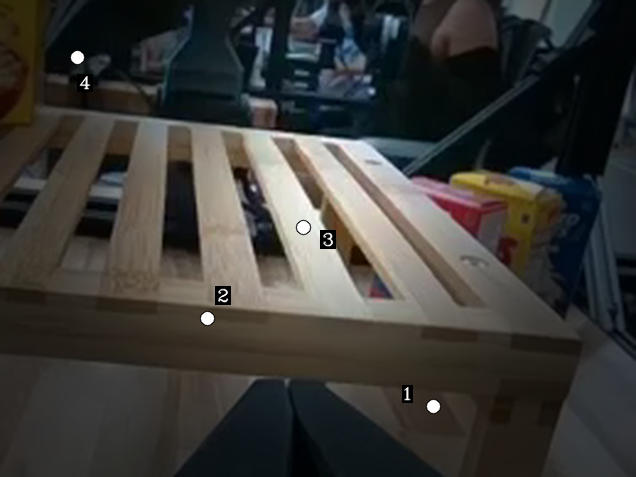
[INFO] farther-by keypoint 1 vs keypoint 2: 13.0 inches
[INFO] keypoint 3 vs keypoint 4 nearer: Keypoint 3
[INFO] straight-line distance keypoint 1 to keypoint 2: 14.1 inches
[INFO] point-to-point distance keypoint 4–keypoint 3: 8.7 inches
